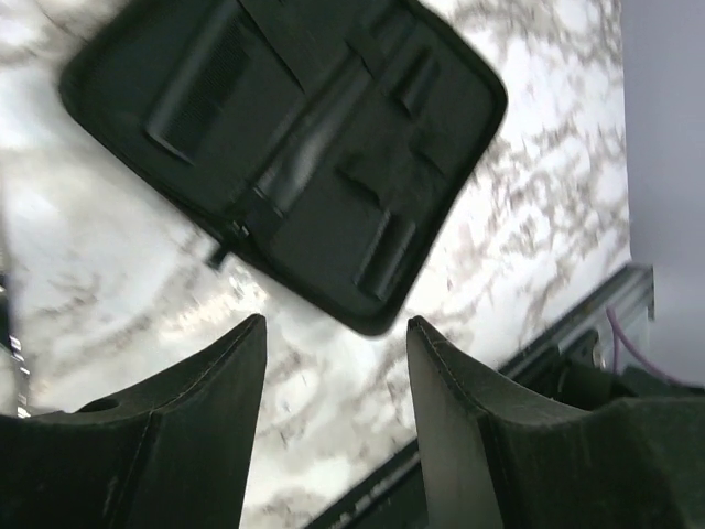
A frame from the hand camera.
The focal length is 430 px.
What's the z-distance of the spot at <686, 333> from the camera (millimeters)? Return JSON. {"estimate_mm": 663}
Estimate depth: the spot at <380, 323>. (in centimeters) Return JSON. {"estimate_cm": 26.3}
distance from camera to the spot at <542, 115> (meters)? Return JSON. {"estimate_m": 0.443}
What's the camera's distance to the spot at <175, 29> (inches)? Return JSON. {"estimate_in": 7.6}
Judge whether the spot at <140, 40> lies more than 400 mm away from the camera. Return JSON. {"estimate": false}
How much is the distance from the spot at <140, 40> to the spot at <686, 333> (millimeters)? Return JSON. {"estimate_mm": 799}
